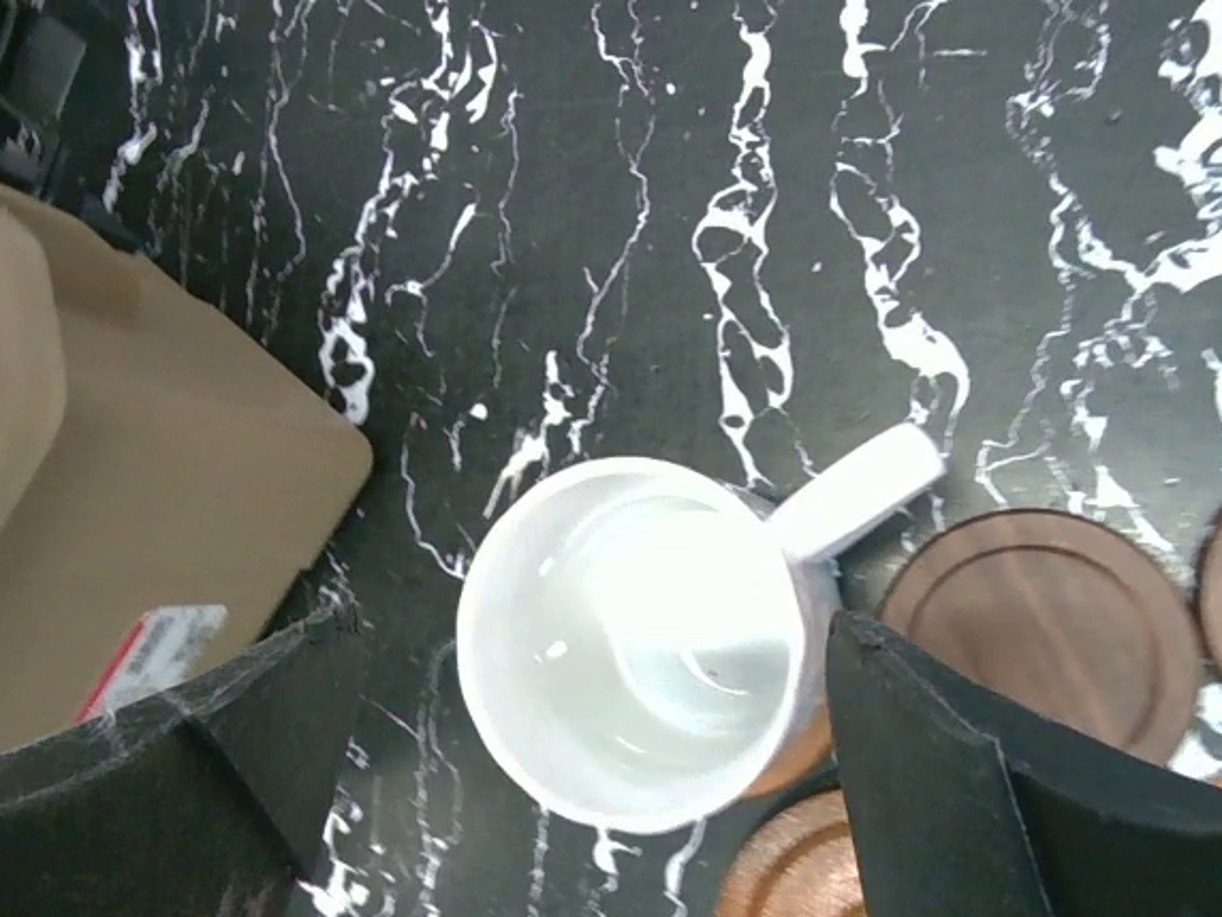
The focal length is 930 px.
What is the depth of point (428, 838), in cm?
34.4
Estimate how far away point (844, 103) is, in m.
0.30
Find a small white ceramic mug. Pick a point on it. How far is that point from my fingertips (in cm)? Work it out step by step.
Where the fingertips would meet: pixel (587, 632), depth ~ 14.9 cm
Small white ceramic mug: pixel (635, 642), depth ~ 22.5 cm
Ahead = object depth - fingertip depth = 22.5 - 14.9 = 7.6 cm
Right of the fingertips ~ 0.8 cm
Down from the fingertips ~ 1.1 cm
Distance = sqrt(ahead**2 + right**2 + down**2) = sqrt(7.6**2 + 0.8**2 + 1.1**2) = 7.7 cm
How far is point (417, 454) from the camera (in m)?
0.35
